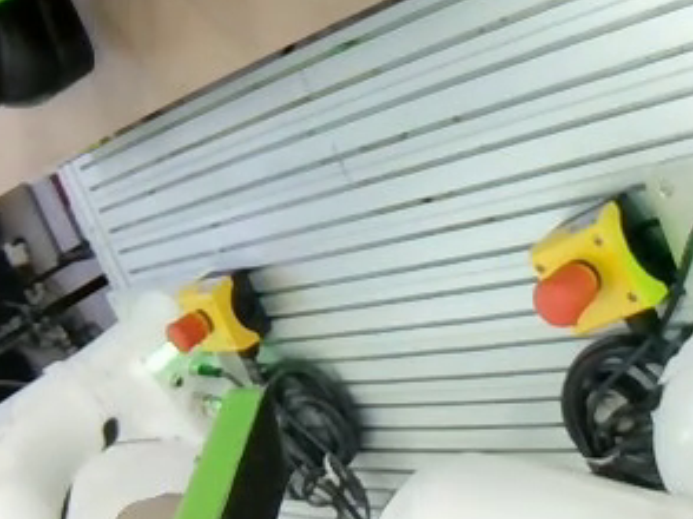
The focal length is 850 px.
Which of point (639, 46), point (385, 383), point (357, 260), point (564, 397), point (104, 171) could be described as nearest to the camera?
point (639, 46)

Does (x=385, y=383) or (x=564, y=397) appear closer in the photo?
(x=564, y=397)

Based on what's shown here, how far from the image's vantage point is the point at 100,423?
0.968 metres

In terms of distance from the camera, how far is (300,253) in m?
0.887

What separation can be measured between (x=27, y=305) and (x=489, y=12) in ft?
9.538

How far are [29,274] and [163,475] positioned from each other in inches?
99.10

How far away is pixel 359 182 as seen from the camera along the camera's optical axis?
0.784 m

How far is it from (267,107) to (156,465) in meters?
0.430

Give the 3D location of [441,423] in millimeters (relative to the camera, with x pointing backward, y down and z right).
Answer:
(-880, 172, 96)

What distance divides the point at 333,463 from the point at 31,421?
0.346 meters

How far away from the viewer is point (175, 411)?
40.37 inches

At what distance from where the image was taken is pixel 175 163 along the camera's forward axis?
956 millimetres

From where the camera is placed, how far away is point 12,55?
624 mm

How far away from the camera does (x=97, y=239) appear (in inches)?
45.41

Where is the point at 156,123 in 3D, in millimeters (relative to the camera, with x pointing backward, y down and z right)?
(-945, -148, -217)

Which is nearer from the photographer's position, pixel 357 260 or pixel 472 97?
pixel 472 97

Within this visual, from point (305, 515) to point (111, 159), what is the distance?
1.711 feet

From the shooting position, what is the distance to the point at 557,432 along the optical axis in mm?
783

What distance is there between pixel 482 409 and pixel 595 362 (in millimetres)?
176

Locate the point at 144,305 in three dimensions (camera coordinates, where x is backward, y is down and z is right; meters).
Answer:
(-1.066, 0.061, -0.256)

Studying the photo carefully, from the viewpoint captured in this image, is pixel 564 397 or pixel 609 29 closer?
pixel 609 29

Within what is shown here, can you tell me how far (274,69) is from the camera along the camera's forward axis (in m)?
0.785

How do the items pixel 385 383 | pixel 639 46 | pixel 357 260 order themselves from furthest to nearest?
pixel 385 383 > pixel 357 260 > pixel 639 46
